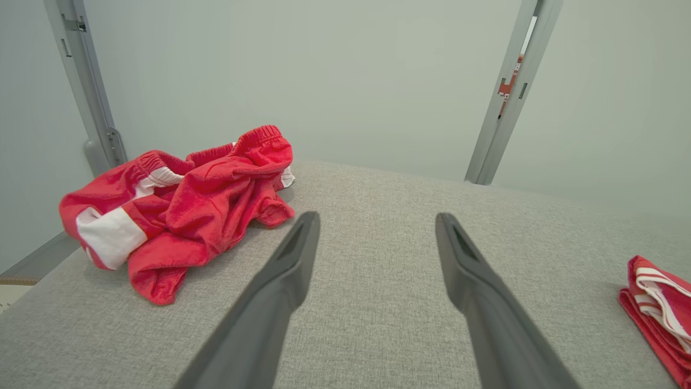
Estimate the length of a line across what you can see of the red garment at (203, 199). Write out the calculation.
Real size ≈ 20.3 cm
Edge pixels: (94, 263), (291, 149)
Size in pixels = √((291 - 94)² + (263 - 149)²) = 228 px
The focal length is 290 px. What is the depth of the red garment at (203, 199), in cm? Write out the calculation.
Distance from the camera = focal length × real size / size in pixels = 290 × 20.3 / 228 = 25.8 cm
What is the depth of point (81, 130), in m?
0.65
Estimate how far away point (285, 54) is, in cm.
66.0
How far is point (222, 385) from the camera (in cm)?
5.5
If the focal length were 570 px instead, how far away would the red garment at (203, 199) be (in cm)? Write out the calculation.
Distance from the camera = focal length × real size / size in pixels = 570 × 20.3 / 228 = 50.8 cm
